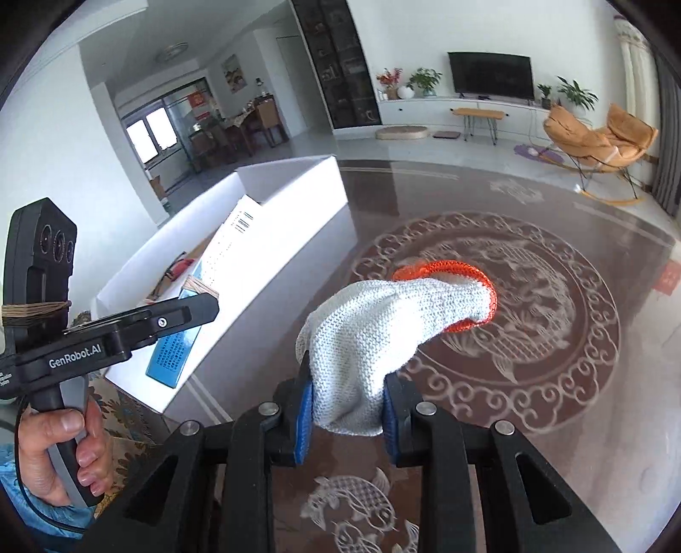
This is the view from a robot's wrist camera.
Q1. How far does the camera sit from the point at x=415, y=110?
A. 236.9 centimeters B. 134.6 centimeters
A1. A

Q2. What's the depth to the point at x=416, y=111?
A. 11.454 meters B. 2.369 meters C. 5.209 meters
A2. B

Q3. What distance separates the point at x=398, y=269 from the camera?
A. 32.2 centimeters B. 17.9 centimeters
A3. A

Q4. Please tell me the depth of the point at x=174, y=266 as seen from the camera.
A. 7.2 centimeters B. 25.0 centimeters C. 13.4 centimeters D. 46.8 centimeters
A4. D

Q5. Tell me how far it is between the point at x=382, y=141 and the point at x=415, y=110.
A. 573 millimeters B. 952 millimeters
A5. A

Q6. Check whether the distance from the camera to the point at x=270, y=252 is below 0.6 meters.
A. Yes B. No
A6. A

